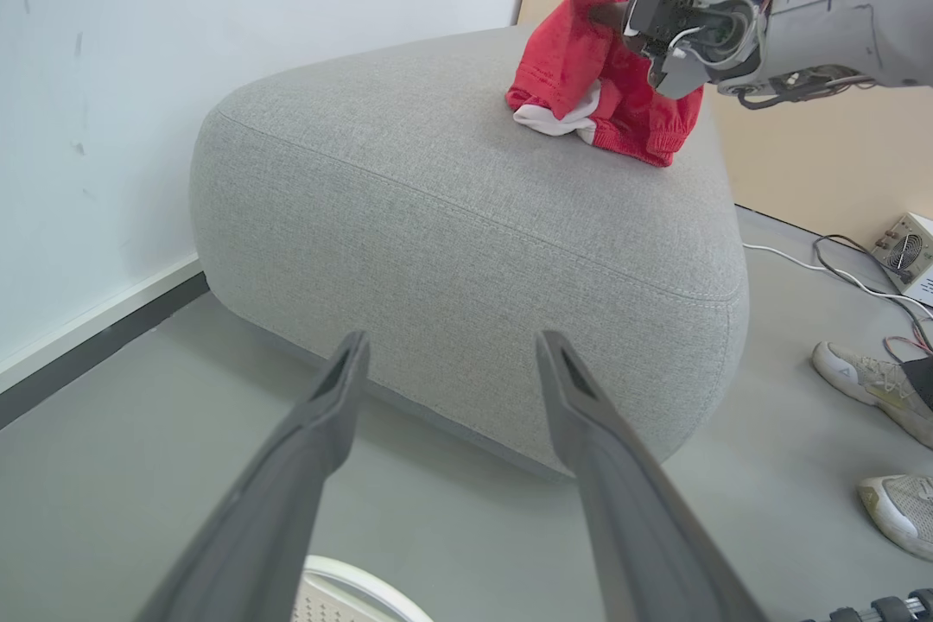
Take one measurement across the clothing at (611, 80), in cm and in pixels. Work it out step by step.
True size ≈ 16.4 cm
Endpoints: (526, 45), (697, 115)
Size in pixels = √((697 − 526)² + (115 − 45)²) = 185 px
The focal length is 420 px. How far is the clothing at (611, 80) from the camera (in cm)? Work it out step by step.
Depth = focal length × true size / size in pixels = 420 × 16.4 / 185 = 37.2 cm
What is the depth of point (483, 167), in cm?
35.0
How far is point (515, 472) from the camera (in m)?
0.528
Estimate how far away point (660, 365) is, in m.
0.329
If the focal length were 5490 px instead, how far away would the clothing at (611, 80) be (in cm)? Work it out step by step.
Depth = focal length × true size / size in pixels = 5490 × 16.4 / 185 = 486.7 cm
